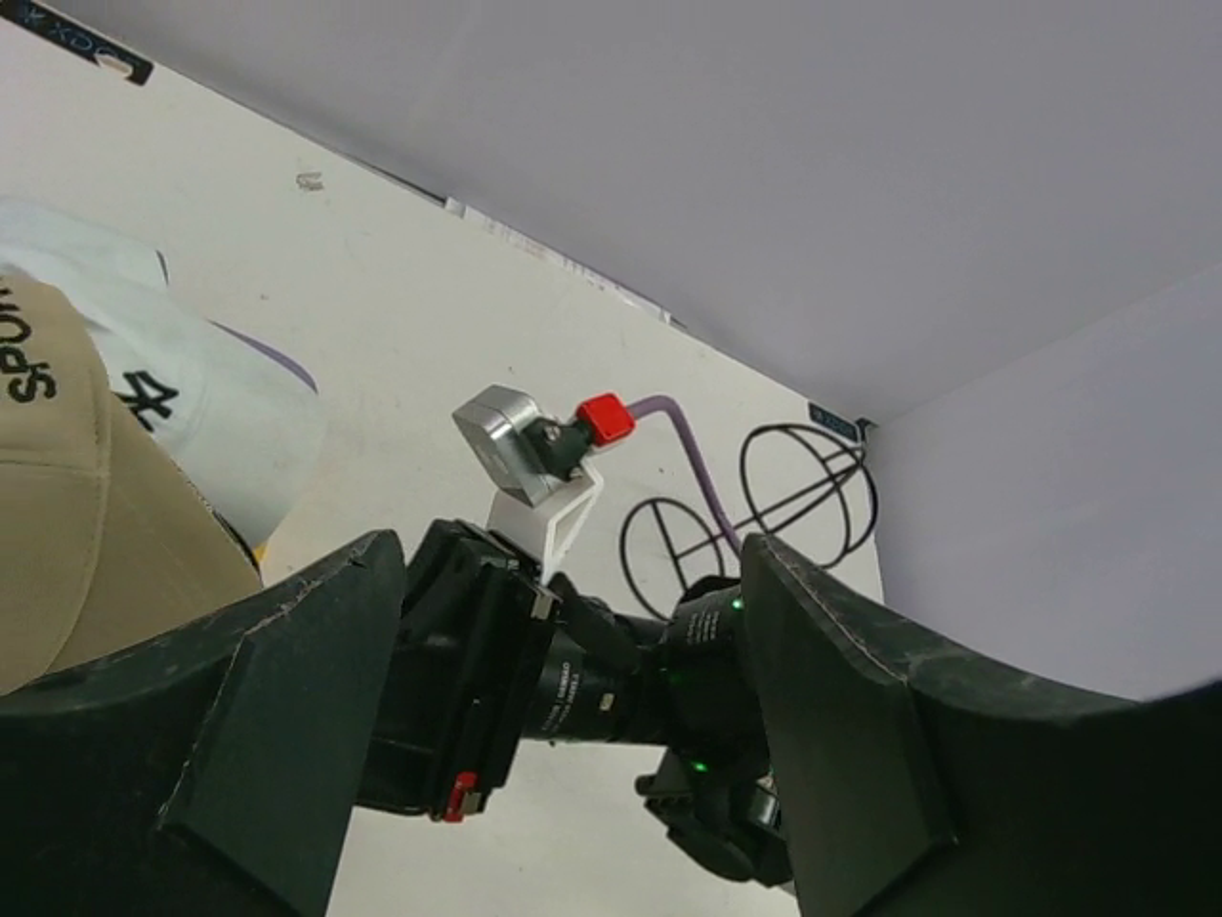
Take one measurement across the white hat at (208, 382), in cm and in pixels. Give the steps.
Physical size ≈ 22.8 cm
Edge pixels: (58, 212), (303, 490)
Apparent size = √((303 − 58)² + (490 − 212)²) = 371 px
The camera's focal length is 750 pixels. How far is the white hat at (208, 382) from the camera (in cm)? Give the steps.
Depth = focal length × physical size ÷ apparent size = 750 × 22.8 ÷ 371 = 46.1 cm
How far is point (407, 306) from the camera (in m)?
0.74
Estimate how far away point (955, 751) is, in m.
0.06
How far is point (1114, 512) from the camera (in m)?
0.86
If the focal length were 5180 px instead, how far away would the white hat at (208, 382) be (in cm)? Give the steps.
Depth = focal length × physical size ÷ apparent size = 5180 × 22.8 ÷ 371 = 318.3 cm
